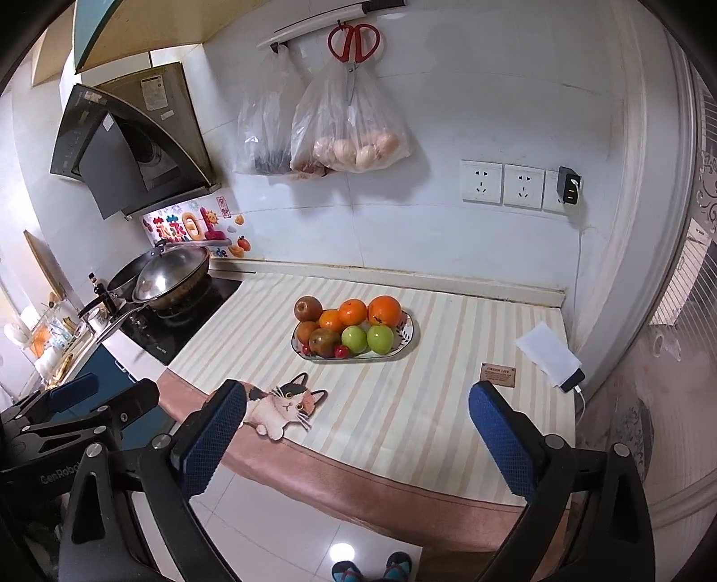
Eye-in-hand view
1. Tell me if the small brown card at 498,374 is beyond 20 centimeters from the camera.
Yes.
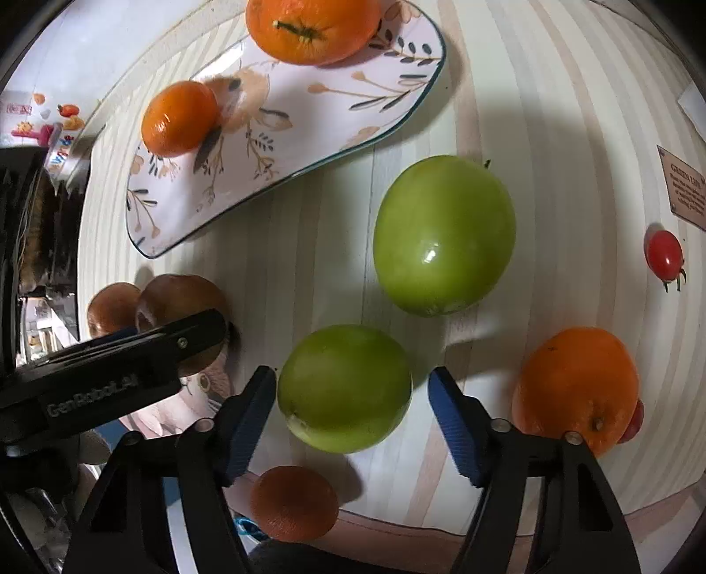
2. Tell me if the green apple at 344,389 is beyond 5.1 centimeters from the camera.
Yes.
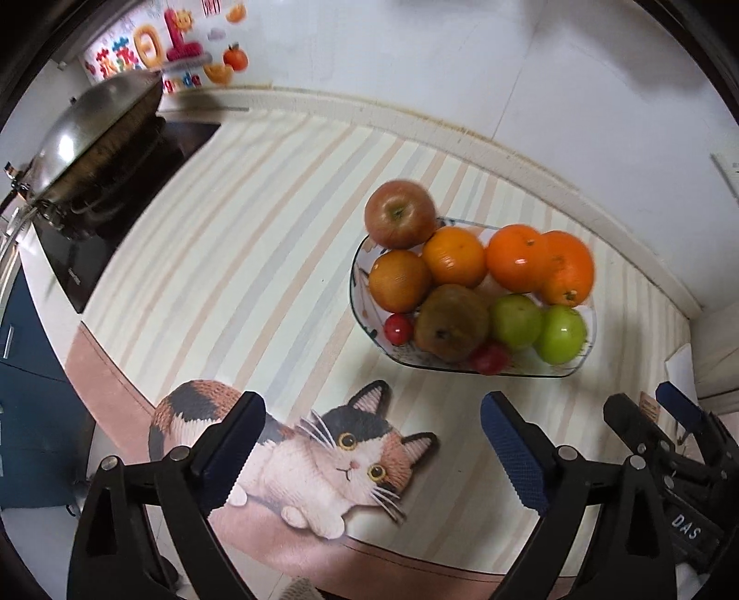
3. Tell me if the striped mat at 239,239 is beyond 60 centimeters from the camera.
No.
